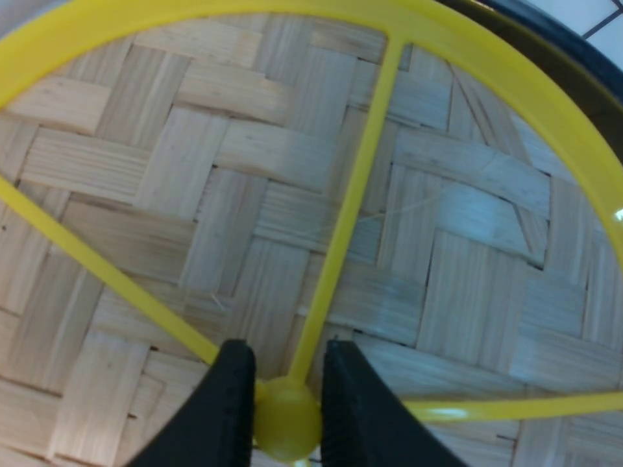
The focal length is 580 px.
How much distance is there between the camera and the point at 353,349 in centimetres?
11.1

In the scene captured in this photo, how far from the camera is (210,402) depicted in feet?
0.291

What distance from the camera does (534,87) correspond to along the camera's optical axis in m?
0.130

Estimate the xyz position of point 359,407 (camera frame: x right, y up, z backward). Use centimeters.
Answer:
(0.7, -2.6, -8.9)

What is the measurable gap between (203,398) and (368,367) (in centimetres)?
3.0

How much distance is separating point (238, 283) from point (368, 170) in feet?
0.130

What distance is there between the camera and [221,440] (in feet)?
0.257

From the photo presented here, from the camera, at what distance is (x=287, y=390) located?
11.8 cm

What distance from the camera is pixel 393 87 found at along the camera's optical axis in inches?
5.07

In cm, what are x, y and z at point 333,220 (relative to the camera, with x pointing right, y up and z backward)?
(0.5, 0.3, -13.5)

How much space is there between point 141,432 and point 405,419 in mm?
59

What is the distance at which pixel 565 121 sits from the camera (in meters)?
0.131

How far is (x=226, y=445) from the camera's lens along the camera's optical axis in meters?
0.077

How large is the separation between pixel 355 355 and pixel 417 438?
0.090 feet

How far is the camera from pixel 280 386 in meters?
0.119

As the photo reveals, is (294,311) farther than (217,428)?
Yes

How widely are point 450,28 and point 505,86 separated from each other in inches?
0.68

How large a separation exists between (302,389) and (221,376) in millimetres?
28

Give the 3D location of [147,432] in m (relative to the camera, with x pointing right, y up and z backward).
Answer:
(-0.033, -0.041, -0.118)

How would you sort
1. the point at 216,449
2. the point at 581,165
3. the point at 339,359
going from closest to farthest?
the point at 216,449
the point at 339,359
the point at 581,165

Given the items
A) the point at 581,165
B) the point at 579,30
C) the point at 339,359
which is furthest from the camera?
the point at 579,30

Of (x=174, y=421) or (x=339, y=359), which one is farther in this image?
(x=339, y=359)

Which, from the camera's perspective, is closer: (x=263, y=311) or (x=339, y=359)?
(x=339, y=359)
